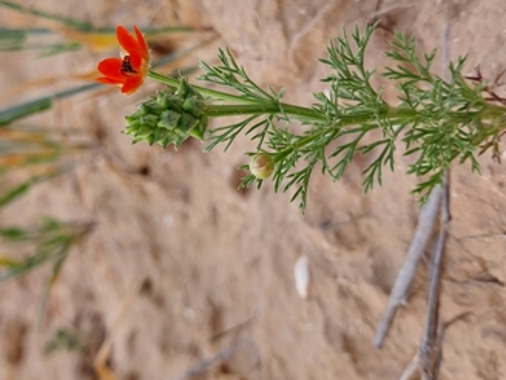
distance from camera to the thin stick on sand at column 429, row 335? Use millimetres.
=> Somewhere near 390 mm.
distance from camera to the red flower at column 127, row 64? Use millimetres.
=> Somewhere near 275 mm.
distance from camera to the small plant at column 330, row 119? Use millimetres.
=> Somewhere near 293 mm.
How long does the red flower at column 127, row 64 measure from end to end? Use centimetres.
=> That's around 1.8 cm.
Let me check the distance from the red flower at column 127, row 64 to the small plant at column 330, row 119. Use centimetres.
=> Just about 6.3 cm.
